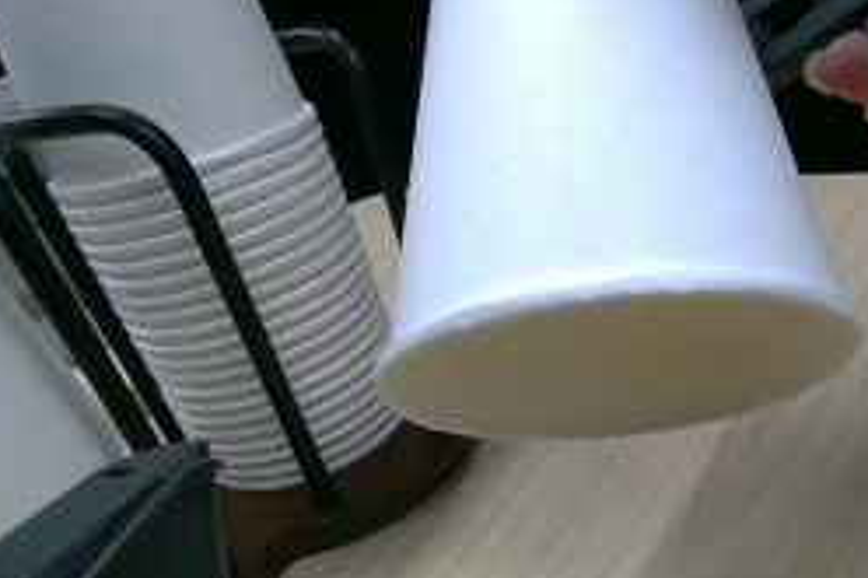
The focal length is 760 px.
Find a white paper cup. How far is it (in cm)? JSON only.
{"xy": [628, 303], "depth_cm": 9.7}
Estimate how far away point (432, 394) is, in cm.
12.5
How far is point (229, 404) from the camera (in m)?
0.219
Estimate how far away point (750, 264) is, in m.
0.098
